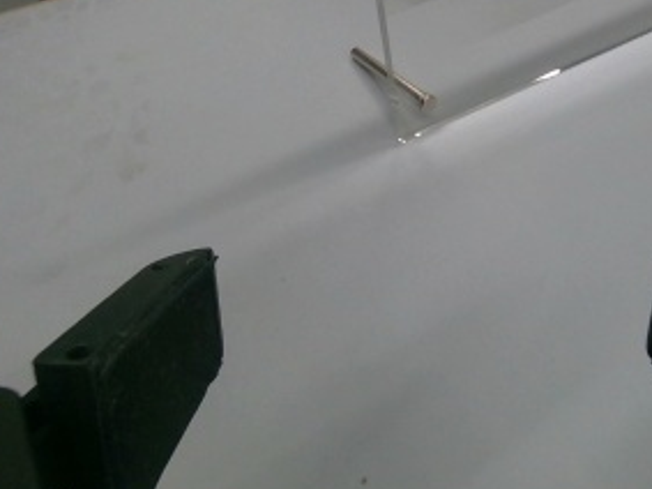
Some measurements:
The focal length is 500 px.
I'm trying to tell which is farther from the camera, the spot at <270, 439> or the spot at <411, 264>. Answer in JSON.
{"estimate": "spot at <411, 264>"}
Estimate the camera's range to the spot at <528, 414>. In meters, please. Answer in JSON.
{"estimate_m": 0.15}
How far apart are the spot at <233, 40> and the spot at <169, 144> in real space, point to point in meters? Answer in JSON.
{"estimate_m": 0.08}
